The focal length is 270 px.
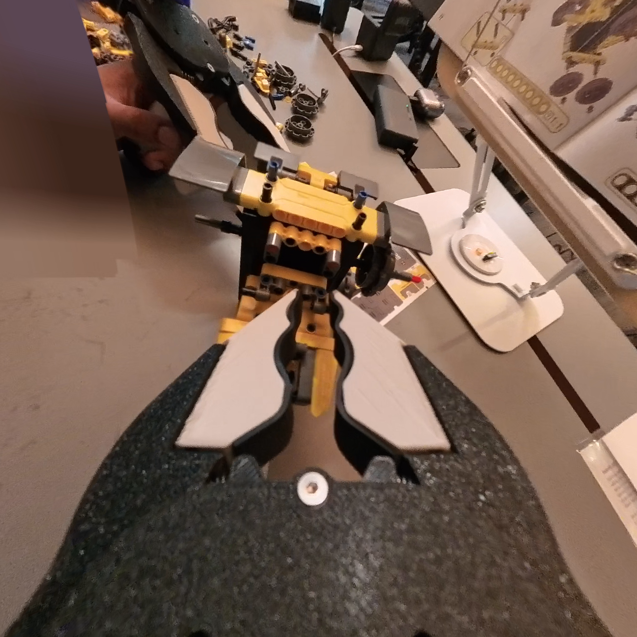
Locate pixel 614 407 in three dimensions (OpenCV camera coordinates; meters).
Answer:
(0.333, 0.100, 0.300)

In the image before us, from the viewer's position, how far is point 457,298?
30.5cm

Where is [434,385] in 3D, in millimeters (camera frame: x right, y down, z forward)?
(35, 20, 80)

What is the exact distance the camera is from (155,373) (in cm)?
19.6

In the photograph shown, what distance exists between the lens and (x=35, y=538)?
0.146 m

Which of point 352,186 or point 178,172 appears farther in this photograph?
point 352,186

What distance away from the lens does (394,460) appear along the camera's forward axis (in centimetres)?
6.3

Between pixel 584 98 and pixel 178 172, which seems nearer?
pixel 178 172

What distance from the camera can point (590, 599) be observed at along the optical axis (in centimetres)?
20.7

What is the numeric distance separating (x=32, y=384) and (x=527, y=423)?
40.5cm

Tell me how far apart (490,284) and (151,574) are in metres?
0.383

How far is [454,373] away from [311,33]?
2.154 ft

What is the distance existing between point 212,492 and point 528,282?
0.426 metres

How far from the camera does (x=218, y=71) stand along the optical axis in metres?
0.205

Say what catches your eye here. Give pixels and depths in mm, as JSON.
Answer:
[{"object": "model", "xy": [310, 206], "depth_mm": 138}]

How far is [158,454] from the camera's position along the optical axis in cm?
6.1

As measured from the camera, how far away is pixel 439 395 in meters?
0.076

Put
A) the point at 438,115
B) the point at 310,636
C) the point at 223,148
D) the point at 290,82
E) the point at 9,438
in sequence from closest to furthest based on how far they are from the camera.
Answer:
the point at 310,636 → the point at 223,148 → the point at 9,438 → the point at 290,82 → the point at 438,115
